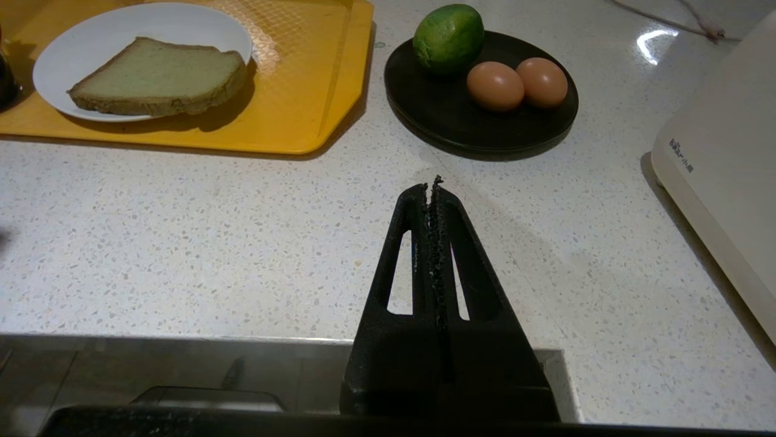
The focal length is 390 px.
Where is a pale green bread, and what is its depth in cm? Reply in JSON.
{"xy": [160, 76], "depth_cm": 36.2}
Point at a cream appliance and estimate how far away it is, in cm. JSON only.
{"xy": [721, 158], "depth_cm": 28.9}
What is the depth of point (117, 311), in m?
0.266
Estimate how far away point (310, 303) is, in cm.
27.9
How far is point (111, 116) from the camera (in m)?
0.345
